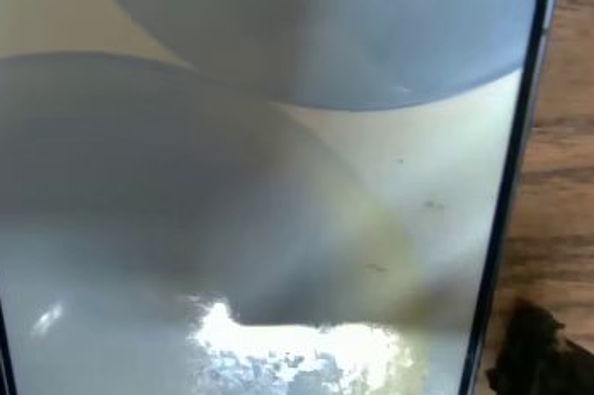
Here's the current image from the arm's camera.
**Question:** How far across, left or right, is the phone at [242, 82] from the jaws? I need it in centimeters.
**Answer:** Maybe 0.1 cm to the right.

**Question:** Identify whether the end effector should move up or down in the wrist image to point at the phone at [242, 82].
**Answer:** Head up to aim at the phone at [242, 82].

